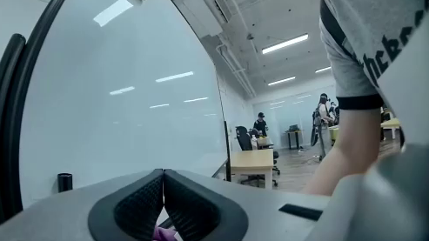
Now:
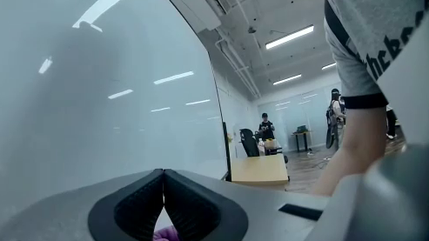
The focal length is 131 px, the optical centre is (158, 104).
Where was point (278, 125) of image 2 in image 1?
[271, 124]
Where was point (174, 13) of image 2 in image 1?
[194, 39]
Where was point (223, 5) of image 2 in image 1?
[225, 14]
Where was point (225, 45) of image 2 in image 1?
[225, 50]
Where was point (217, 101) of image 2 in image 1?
[220, 102]
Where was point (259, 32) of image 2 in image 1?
[257, 38]
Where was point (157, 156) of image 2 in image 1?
[196, 140]
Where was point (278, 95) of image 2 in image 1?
[272, 95]
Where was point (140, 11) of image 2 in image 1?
[182, 50]
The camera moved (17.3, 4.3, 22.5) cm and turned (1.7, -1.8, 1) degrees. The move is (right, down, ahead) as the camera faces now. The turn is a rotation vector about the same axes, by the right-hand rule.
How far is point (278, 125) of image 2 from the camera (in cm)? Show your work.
Same point in image 1: (271, 124)
Lens distortion: too large to triangulate
Depth by eye ≈ 391.3 cm
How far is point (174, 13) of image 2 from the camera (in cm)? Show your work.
Same point in image 1: (194, 39)
Lens distortion: too large to triangulate
Depth by eye ≈ 57.3 cm
